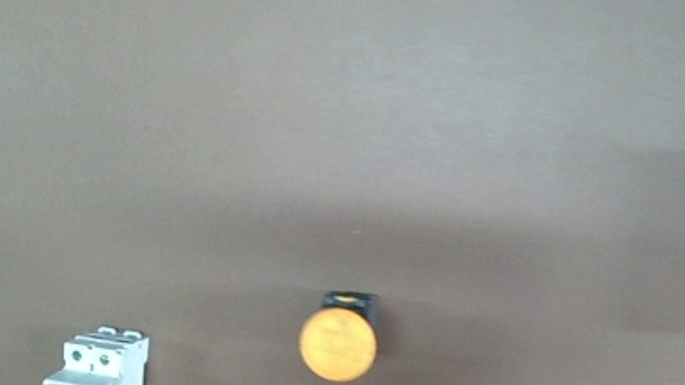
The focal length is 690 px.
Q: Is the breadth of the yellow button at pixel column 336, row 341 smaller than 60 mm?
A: Yes
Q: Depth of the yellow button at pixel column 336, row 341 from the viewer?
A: Looks like 14.4 in.
